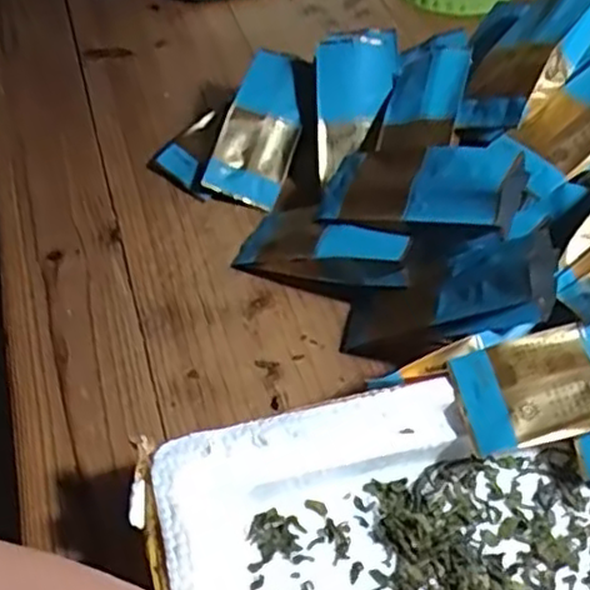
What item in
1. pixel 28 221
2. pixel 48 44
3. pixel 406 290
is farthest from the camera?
pixel 48 44

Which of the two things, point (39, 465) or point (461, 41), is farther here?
point (461, 41)

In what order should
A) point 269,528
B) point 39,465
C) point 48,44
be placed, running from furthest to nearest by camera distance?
1. point 48,44
2. point 39,465
3. point 269,528

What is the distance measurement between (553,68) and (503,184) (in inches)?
4.51

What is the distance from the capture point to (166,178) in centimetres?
57.3

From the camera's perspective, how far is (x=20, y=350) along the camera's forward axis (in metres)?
0.447

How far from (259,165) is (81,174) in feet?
0.562

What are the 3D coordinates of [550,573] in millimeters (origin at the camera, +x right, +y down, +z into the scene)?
(124, 135, 342)

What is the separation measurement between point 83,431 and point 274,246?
0.569 feet

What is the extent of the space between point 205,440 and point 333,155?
268 millimetres

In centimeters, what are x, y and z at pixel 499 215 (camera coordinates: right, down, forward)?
(11.5, -4.4, 41.7)

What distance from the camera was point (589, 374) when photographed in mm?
354

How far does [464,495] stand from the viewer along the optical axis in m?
0.368

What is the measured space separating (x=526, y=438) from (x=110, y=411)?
0.785 feet

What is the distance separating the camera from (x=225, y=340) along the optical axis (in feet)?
1.545

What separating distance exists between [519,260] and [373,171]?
13.1cm

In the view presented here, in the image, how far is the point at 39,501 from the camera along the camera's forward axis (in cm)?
39.6

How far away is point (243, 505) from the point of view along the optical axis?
0.354 m

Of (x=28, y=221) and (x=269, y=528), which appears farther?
(x=28, y=221)

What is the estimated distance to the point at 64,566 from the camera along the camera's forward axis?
279mm

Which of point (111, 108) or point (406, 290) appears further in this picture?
point (111, 108)

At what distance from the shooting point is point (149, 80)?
0.754 m

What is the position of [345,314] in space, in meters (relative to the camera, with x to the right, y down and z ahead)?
(0.033, 0.013, 0.479)
